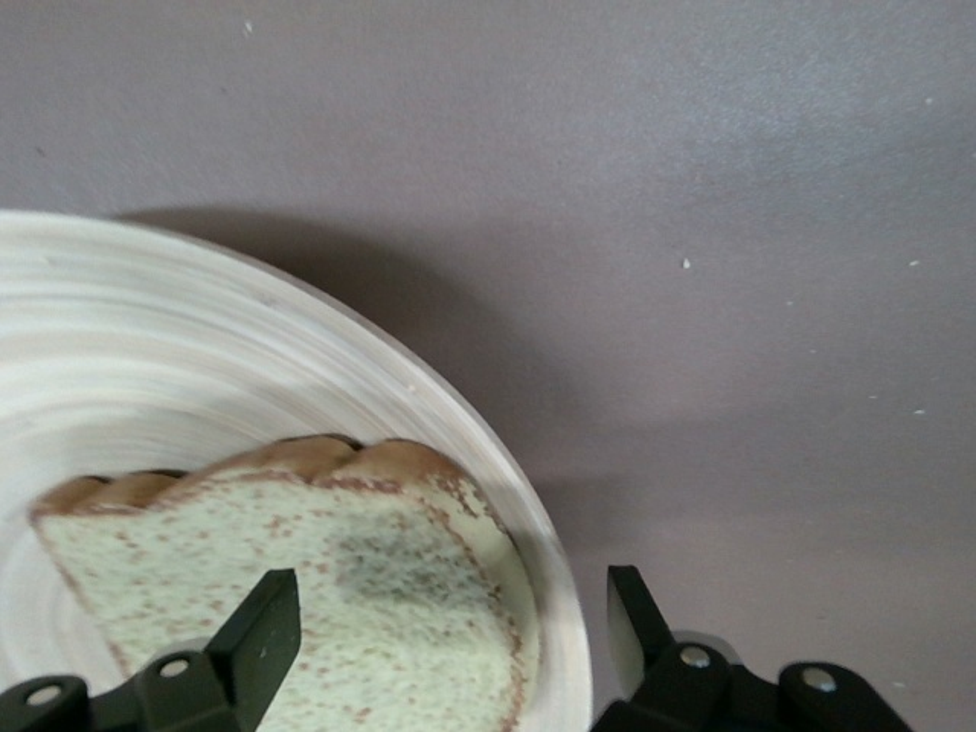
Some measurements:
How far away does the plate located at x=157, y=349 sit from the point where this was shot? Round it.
17 cm

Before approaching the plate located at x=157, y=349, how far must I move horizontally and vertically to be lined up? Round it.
9 cm left, 6 cm up

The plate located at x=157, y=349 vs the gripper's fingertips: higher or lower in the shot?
higher

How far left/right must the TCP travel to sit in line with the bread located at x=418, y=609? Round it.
1 cm left

